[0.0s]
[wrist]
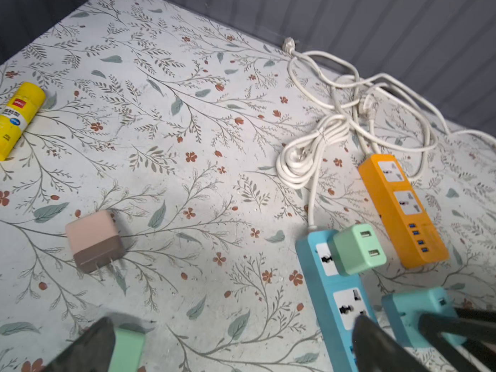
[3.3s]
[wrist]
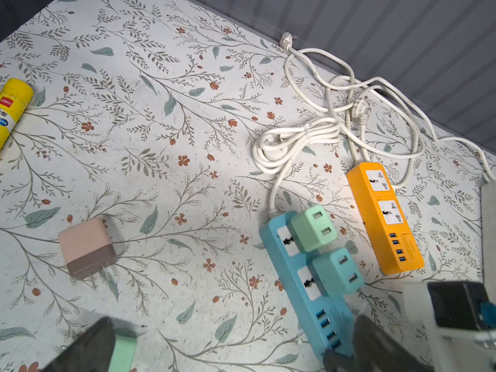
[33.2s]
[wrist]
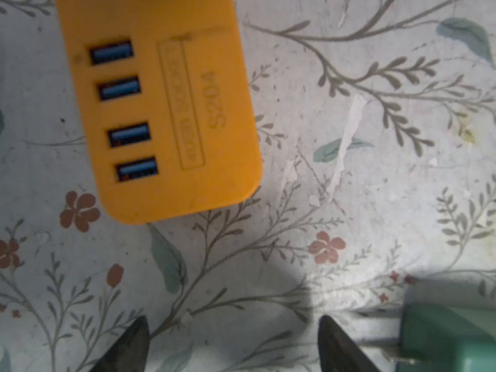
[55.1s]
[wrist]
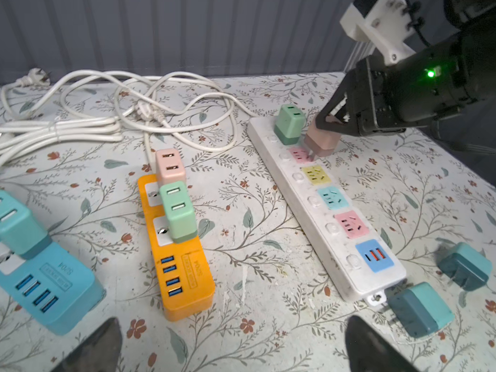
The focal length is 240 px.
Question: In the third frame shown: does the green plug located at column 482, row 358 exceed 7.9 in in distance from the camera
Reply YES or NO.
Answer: NO.

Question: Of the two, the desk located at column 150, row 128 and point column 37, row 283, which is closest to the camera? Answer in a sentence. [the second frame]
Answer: Comparing the desk located at column 150, row 128 and point column 37, row 283, the smaller distance from the camera belongs to point column 37, row 283.

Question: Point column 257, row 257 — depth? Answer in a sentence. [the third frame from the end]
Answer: The estimated depth of point column 257, row 257 from the camera is 12.0 in.

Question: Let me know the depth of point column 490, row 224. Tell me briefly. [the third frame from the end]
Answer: Point column 490, row 224 is at a depth of 18.1 in.

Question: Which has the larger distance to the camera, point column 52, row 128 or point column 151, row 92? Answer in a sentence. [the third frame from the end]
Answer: Looking at point column 52, row 128 and point column 151, row 92, the one further back is point column 151, row 92.

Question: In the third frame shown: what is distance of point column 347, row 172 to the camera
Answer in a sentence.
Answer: The distance from the camera to point column 347, row 172 is 4.0 in.

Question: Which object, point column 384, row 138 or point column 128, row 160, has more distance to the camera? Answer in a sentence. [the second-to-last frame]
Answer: Seen from the camera, of point column 384, row 138 and point column 128, row 160 the further one is point column 384, row 138.

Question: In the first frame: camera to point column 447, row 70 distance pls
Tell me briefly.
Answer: Point column 447, row 70 is at a depth of 21.1 in.

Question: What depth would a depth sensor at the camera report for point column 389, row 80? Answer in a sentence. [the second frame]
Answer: Judging by eye, point column 389, row 80 is 22.4 in from the camera.

